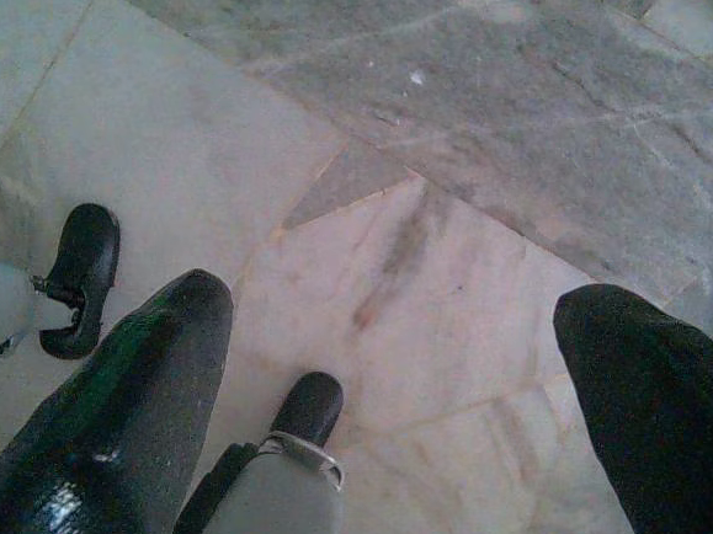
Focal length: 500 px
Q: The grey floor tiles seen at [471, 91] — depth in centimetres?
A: Approx. 63.9 centimetres
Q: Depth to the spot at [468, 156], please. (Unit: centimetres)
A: Approx. 64.1 centimetres
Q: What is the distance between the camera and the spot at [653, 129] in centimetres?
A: Approx. 64.5 centimetres
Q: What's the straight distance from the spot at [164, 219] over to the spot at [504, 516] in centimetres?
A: Approx. 58.0 centimetres
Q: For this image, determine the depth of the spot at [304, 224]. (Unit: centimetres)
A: Approx. 63.7 centimetres
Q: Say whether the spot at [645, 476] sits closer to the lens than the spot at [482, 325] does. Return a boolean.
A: True
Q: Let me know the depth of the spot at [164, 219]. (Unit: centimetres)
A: Approx. 63.3 centimetres
